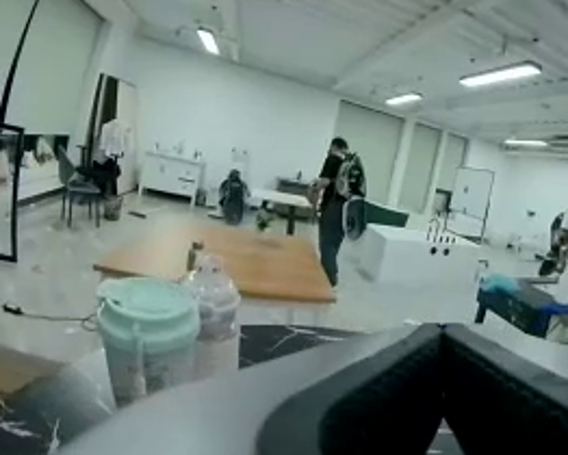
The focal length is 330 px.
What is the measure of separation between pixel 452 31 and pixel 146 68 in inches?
217.81

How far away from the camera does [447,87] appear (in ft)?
14.877

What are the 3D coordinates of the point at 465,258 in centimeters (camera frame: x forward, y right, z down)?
(430.5, 254.2, 54.4)

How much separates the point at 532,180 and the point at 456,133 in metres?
2.058

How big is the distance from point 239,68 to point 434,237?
4.662 meters

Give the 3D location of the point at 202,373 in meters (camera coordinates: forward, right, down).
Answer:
(0.388, -0.097, 0.161)

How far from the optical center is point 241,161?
6430 mm

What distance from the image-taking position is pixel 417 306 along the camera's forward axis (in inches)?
138.65

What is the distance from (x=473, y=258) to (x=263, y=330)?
4.553 m

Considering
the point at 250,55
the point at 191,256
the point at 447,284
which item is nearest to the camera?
the point at 191,256

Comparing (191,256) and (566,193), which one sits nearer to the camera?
(191,256)

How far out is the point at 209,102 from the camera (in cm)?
620.2

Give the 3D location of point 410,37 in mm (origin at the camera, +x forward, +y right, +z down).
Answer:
(3022, 1232, -2077)

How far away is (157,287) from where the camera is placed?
1.225 ft

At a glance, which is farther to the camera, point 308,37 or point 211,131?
point 211,131

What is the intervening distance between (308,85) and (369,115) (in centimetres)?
131.0

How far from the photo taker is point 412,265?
13.779 feet

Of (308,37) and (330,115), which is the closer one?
(308,37)

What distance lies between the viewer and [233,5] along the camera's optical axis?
3910 millimetres

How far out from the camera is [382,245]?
4.135 m

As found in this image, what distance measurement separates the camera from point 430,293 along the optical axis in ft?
13.011

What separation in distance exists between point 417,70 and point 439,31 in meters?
1.948

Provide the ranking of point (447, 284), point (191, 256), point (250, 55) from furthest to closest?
point (250, 55), point (447, 284), point (191, 256)
